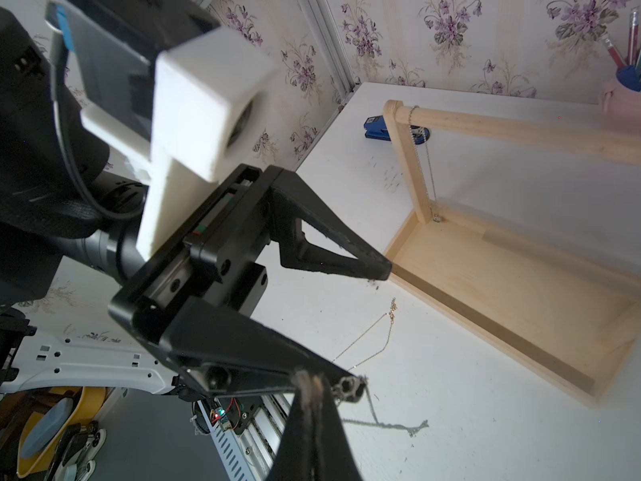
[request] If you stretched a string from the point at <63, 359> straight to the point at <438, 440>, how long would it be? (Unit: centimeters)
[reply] 50.6
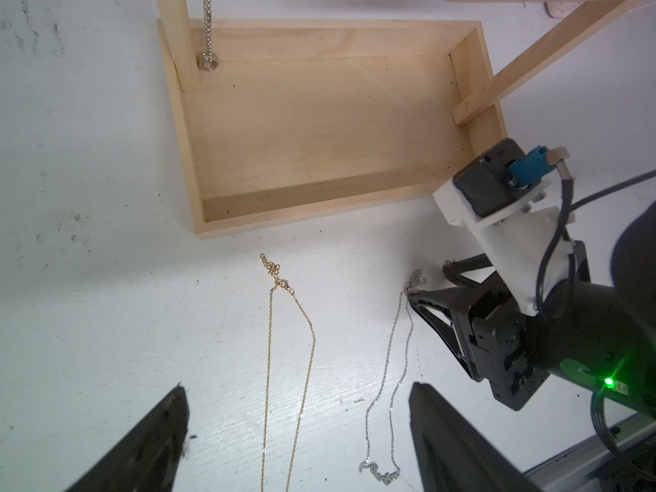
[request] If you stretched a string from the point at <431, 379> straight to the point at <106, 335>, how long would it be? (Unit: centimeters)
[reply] 28.2
